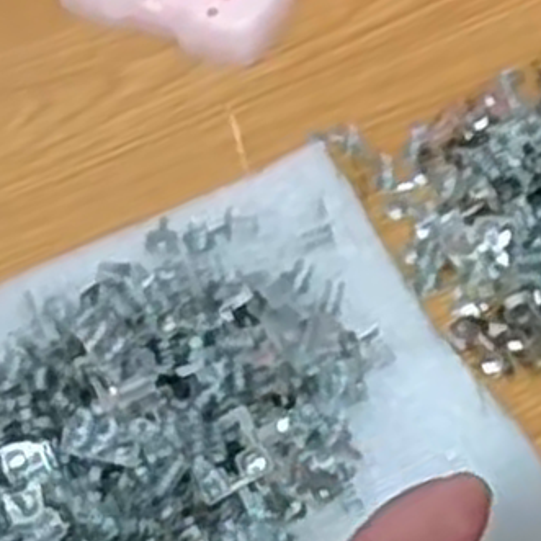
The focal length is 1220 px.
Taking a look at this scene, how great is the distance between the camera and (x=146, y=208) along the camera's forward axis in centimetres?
41.1

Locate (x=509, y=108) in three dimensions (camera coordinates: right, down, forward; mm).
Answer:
(83, -56, 426)

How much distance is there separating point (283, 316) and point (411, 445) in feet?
0.175

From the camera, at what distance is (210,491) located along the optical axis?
0.327 metres

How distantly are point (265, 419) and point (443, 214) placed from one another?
107 millimetres

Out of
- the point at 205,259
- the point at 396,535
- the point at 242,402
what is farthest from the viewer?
the point at 205,259

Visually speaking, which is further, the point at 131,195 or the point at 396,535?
the point at 131,195

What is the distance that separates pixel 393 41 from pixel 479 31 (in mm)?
35

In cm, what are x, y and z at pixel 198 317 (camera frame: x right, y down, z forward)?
(-2.1, 1.4, 35.8)

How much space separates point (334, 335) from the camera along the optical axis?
368mm

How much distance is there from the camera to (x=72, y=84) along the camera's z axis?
1.464ft

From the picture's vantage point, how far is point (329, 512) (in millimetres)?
340

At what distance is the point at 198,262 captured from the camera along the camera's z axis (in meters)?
0.386

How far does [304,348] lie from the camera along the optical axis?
1.195 ft

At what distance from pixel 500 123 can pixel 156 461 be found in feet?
0.585

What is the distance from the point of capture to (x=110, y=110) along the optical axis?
0.438 m

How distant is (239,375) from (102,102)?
0.140 meters

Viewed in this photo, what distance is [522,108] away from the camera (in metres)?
0.428

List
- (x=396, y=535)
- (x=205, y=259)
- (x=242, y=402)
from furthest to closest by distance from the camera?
(x=205, y=259) → (x=242, y=402) → (x=396, y=535)

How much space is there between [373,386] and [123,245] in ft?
0.305

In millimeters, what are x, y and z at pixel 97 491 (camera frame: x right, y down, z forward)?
(-46, 58, 322)

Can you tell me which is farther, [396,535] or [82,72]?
[82,72]

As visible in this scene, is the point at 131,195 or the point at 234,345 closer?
the point at 234,345
